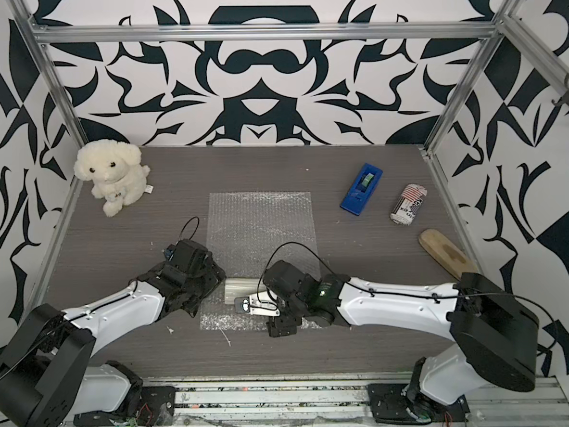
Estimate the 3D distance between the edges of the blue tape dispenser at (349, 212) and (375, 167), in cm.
15.5
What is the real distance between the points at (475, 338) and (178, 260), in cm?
48.7
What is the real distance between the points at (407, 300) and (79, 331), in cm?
44.4
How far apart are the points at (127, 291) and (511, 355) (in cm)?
53.3
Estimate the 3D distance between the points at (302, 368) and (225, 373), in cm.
17.0
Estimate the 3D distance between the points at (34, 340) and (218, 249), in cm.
57.4
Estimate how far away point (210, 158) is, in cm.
126.2
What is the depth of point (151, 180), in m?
1.128
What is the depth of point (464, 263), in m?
0.928
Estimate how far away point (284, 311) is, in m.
0.740
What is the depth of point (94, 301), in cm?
53.0
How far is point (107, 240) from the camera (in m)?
1.039
